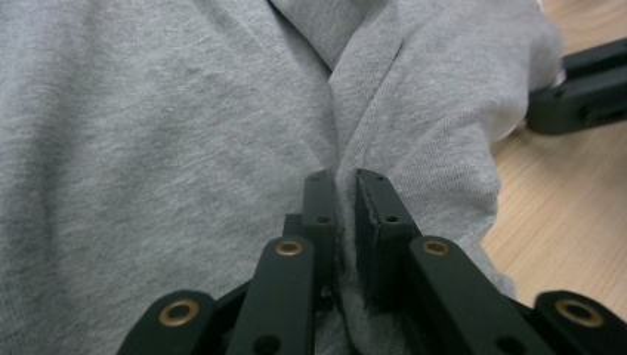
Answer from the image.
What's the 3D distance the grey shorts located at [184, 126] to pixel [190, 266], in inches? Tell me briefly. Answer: About 1.8 inches.
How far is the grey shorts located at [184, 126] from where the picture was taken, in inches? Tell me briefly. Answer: Depth: 4.2 inches.
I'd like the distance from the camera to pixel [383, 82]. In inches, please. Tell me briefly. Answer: Its depth is about 4.5 inches.
